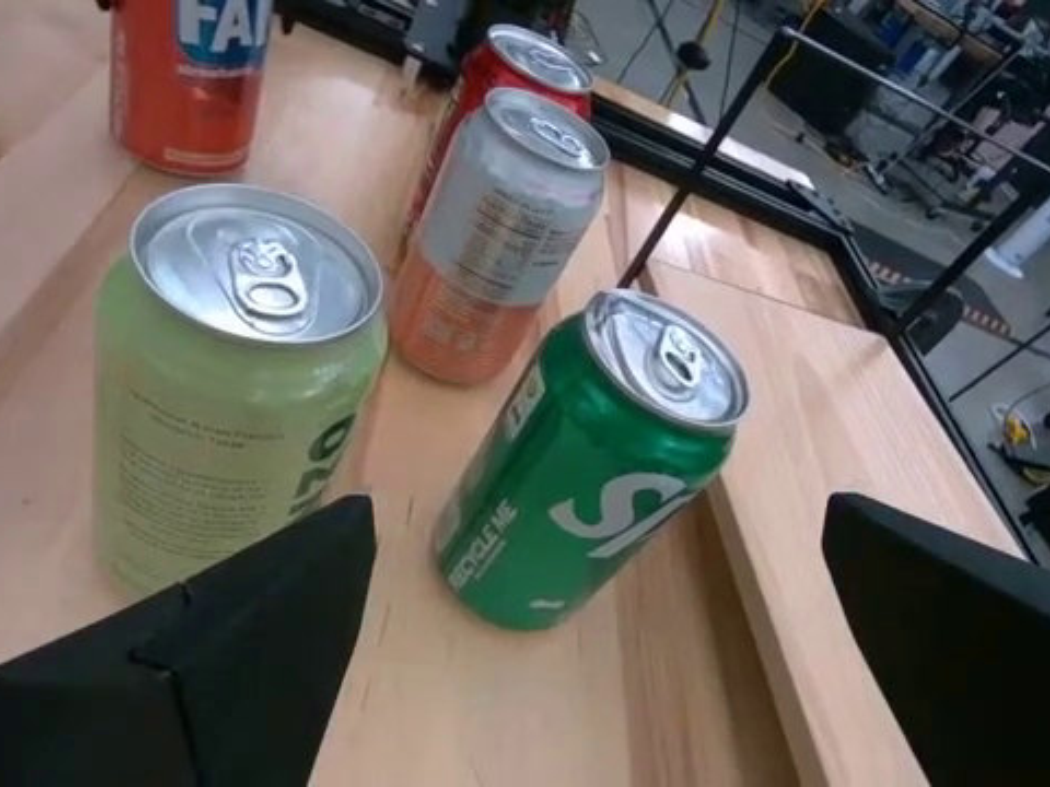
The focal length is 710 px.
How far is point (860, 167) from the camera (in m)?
3.964
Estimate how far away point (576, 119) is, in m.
0.299
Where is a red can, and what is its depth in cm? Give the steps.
Pixel: (184, 42)
Opposite edges: (113, 86), (259, 89)
Span in pixels = sqrt((259 - 113)^2 + (89 - 86)^2) = 146 px
Actual span ≈ 6.6 cm
Distance from the camera = focal length * actual span / span in pixels = 710 * 6.6 / 146 = 32.1 cm
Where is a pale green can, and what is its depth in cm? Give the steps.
Pixel: (237, 309)
Opposite edges: (98, 386), (369, 390)
Span in pixels = sqrt((369 - 98)^2 + (390 - 386)^2) = 271 px
Actual span ≈ 6.2 cm
Distance from the camera = focal length * actual span / span in pixels = 710 * 6.2 / 271 = 16.2 cm
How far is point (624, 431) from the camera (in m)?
0.194
